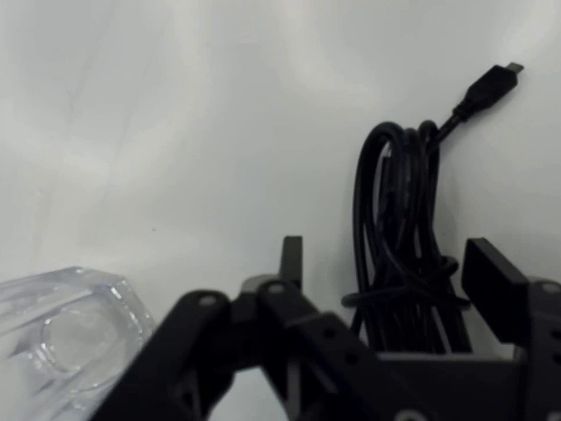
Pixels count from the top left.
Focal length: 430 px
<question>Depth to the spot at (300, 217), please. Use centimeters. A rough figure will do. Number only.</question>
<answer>20</answer>
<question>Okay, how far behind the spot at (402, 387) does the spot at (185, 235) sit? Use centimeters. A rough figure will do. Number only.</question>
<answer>14</answer>
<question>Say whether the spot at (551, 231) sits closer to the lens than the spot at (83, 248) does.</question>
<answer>Yes.</answer>
